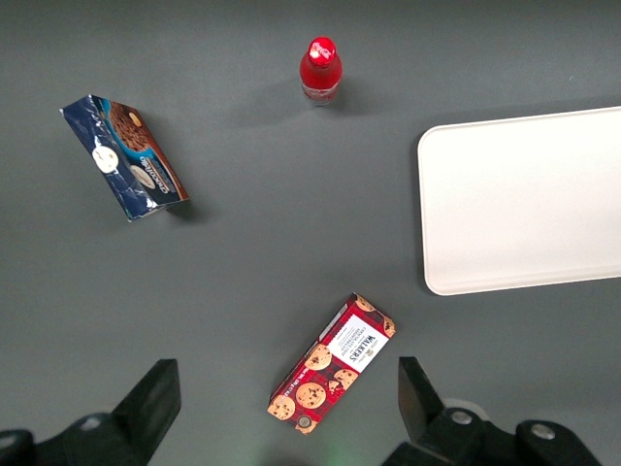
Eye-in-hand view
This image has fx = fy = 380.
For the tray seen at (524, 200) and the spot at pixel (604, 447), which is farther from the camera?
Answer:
spot at pixel (604, 447)
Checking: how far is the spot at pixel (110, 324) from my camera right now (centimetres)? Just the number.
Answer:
55.8
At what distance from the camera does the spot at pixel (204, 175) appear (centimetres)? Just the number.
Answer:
51.5
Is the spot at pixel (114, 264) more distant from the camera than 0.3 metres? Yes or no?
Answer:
Yes
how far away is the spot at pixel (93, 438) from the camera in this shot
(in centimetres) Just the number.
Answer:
9.9
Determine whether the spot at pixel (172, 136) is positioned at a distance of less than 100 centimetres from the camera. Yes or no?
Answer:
Yes
